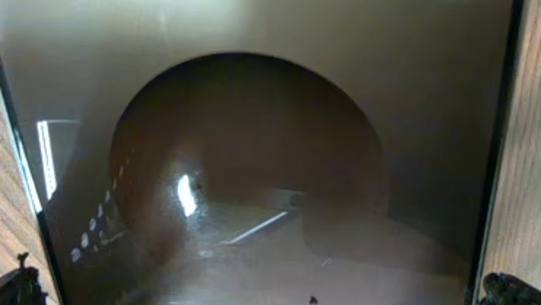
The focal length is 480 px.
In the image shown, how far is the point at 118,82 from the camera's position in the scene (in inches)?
7.28

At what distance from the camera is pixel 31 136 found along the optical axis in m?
0.189

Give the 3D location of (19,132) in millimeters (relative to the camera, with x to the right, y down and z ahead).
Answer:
(-99, -8, 187)

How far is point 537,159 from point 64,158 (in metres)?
0.280

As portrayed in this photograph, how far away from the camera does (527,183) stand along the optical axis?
32.0 centimetres

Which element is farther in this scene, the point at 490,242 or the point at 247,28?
the point at 490,242

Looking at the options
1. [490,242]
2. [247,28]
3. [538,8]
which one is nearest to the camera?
[247,28]

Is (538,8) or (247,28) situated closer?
(247,28)

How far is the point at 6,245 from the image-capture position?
0.742 ft

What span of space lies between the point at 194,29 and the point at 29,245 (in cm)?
13.6

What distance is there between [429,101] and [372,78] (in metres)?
0.040

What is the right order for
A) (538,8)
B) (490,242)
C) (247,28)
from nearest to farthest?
(247,28)
(538,8)
(490,242)

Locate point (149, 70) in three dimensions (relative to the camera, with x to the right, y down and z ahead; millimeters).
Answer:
(-47, -32, 185)

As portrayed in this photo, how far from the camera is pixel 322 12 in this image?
0.189 meters

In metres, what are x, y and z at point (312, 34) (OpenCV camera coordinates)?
(0.018, -0.049, 0.195)

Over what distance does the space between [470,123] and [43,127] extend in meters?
0.213

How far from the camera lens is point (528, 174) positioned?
0.313m

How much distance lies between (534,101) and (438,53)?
0.084 metres

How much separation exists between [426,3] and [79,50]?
5.61 inches

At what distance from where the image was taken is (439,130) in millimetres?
255

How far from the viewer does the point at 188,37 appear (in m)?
0.180

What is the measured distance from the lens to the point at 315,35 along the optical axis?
0.196 metres
